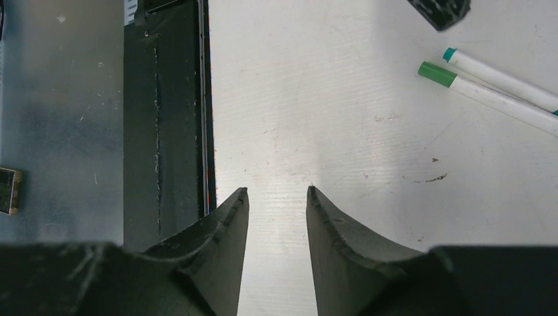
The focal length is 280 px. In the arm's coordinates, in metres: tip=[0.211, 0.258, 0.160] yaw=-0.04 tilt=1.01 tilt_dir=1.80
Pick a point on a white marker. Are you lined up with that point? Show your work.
White marker: pixel (514, 85)
Going straight down, the gripper lands at: (335, 189)
Offset right in the image ≈ 0.147 m
Offset up in the image ≈ 0.083 m
Image right, in the arm's axes = (cos(yaw), sin(yaw)) = (cos(-0.04), sin(-0.04)) = (0.999, -0.040)
Image up, in the arm's axes = (-sin(yaw), cos(yaw)) = (0.040, 0.999)
Move = offset right × image right + offset up × image up = 0.147 × (0.999, -0.040) + 0.083 × (0.040, 0.999) = (0.150, 0.077) m
Target = tip + move = (0.211, 0.258) + (0.150, 0.077) = (0.361, 0.335) m
Distance to move = √(0.150² + 0.077²) = 0.169 m
Lined up (within 0.02 m)? 0.169 ≥ 0.02, so no
